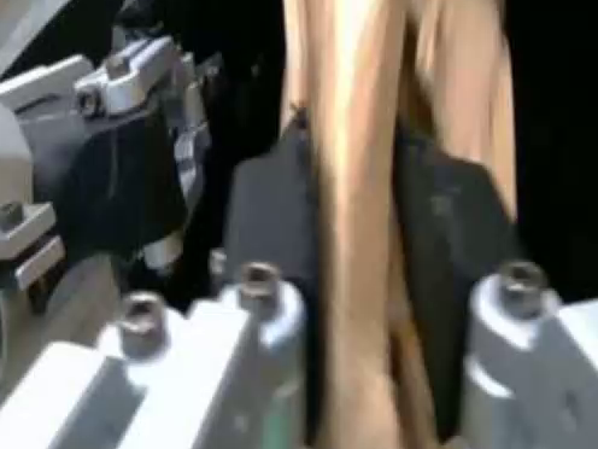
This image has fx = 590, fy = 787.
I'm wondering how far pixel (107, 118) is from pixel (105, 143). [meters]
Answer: 0.006 m.
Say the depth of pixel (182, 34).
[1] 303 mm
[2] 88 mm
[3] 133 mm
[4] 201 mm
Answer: 4
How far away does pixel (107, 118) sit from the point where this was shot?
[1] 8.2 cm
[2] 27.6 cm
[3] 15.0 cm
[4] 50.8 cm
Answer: 3
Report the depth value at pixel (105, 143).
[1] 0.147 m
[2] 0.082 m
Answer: 1
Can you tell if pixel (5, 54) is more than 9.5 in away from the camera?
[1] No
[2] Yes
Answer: 2
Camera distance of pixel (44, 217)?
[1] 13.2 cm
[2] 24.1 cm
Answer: 1
